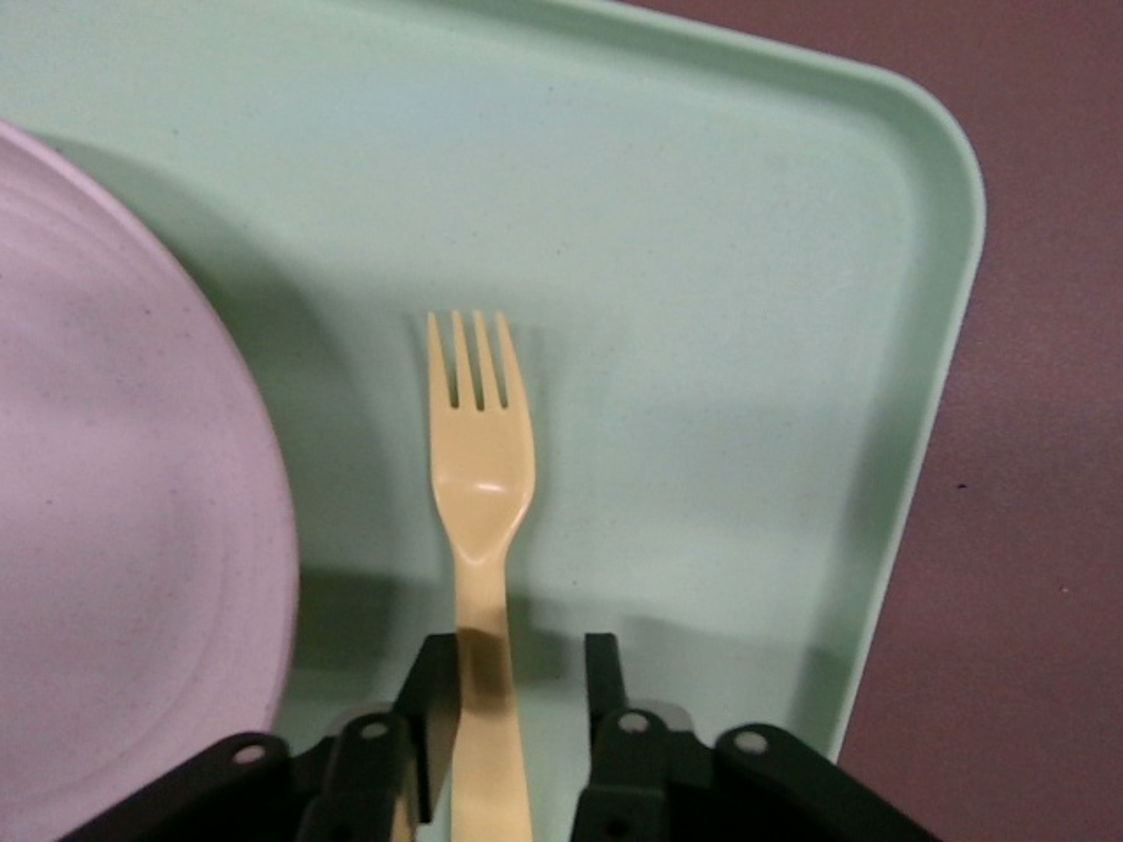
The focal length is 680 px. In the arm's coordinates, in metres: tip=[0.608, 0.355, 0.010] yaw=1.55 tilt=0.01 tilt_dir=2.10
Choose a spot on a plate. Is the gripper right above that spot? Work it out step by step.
Plate: at (121, 492)
Where the gripper would land: (521, 671)
Error right in the image ≈ -0.096 m
Error up in the image ≈ 0.045 m
Image right, in the arm's axes = (cos(yaw), sin(yaw)) = (cos(1.55), sin(1.55)) = (0.021, 1.000)
Image up, in the arm's axes = (-sin(yaw), cos(yaw)) = (-1.000, 0.021)
Move = error right · image right + error up · image up = -0.096 · (0.021, 1.000) + 0.045 · (-1.000, 0.021) = (-0.047, -0.095) m
Goal = tip + move = (0.608, 0.355) + (-0.047, -0.095) = (0.561, 0.260) m
Distance to move = √((-0.047)² + (-0.095)²) = 0.106 m
Lined up (within 0.02 m)? 0.106 ≥ 0.02, so no
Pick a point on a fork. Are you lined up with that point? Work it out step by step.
Fork: at (478, 474)
Where the gripper would land: (521, 671)
Error right in the image ≈ -0.009 m
Error up in the image ≈ 0.049 m
Image right, in the arm's axes = (cos(yaw), sin(yaw)) = (cos(1.55), sin(1.55)) = (0.021, 1.000)
Image up, in the arm's axes = (-sin(yaw), cos(yaw)) = (-1.000, 0.021)
Move = error right · image right + error up · image up = -0.009 · (0.021, 1.000) + 0.049 · (-1.000, 0.021) = (-0.049, -0.008) m
Goal = tip + move = (0.608, 0.355) + (-0.049, -0.008) = (0.559, 0.347) m
Distance to move = √((-0.049)² + (-0.008)²) = 0.050 m
Lined up (within 0.02 m)? 0.050 ≥ 0.02, so no
